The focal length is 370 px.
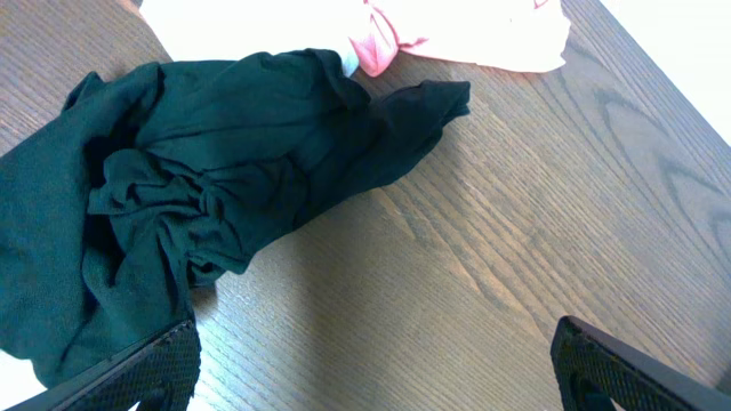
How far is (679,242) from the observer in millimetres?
398

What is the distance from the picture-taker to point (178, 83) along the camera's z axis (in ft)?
0.68

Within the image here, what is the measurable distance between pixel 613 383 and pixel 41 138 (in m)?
0.23

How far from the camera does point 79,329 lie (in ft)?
0.56

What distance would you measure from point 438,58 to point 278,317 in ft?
0.81

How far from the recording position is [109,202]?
16.7 cm

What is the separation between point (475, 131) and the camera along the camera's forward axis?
325 mm

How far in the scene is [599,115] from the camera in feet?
1.25

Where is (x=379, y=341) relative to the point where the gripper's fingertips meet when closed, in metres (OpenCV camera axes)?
(0.009, 0.067, 0.178)

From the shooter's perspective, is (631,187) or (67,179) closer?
(67,179)

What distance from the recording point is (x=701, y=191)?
16.62 inches

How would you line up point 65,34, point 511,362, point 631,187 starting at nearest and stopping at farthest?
point 65,34
point 511,362
point 631,187

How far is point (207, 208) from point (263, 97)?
6.8cm

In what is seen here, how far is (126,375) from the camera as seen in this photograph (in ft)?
0.23

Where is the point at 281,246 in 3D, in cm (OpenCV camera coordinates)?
(-6.0, 2.8, 25.8)

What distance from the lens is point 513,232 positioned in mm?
326

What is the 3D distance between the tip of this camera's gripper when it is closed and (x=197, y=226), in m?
0.13

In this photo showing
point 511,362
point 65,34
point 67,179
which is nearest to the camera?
point 67,179

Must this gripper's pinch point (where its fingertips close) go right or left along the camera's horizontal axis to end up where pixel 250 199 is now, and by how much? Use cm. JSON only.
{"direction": "left", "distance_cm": 6.6}

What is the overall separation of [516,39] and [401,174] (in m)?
0.17

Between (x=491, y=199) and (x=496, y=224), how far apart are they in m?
0.02

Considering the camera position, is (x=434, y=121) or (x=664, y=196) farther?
(x=664, y=196)

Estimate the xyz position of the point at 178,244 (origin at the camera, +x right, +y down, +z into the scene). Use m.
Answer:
(-0.094, 0.019, 0.182)

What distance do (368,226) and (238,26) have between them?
168 mm

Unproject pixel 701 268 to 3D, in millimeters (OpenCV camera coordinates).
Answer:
(368, 70, 406)

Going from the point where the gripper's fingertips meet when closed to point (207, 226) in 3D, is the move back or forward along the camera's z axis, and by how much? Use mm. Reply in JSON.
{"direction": "forward", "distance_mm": 101}

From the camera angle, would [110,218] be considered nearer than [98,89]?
Yes
